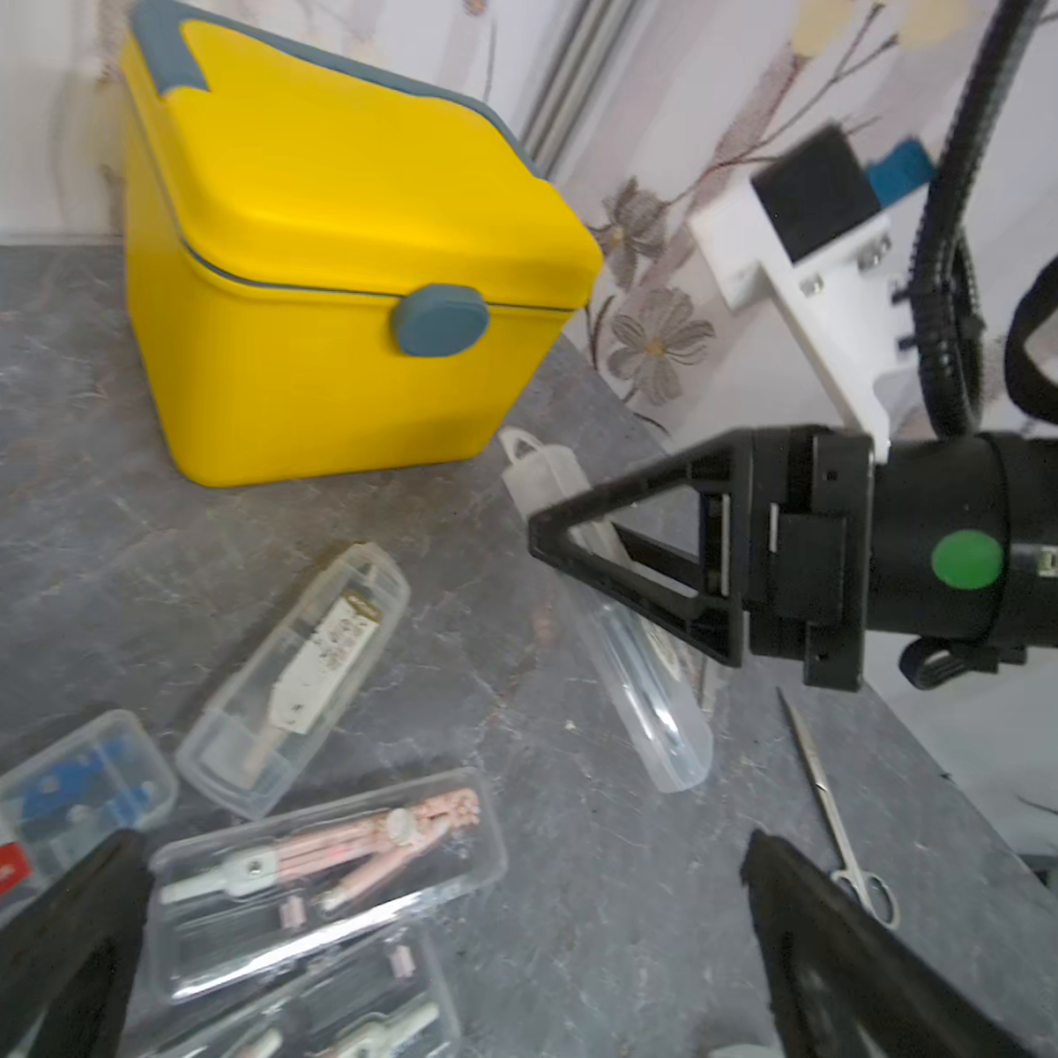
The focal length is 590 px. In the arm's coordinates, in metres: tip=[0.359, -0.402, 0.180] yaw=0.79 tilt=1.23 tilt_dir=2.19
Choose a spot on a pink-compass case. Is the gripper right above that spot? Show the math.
Pink-compass case: at (327, 871)
Spot straight below the gripper: (254, 975)
Error right in the picture: about 0.021 m
Error up in the picture: about 0.032 m
Picture right, in the arm's axes = (cos(yaw), sin(yaw)) = (cos(0.79), sin(0.79)) = (0.704, 0.710)
Picture up, in the arm's axes = (-sin(yaw), cos(yaw)) = (-0.710, 0.704)
Move = error right * picture right + error up * picture up = 0.021 * (0.704, 0.710) + 0.032 * (-0.710, 0.704) = (-0.008, 0.037) m
Goal = tip + move = (0.359, -0.402) + (-0.008, 0.037) = (0.351, -0.365) m
Length of the move = sqrt((-0.008)^2 + 0.037^2) = 0.038 m
Lined up (within 0.02 m)? 0.038 >= 0.02, so no
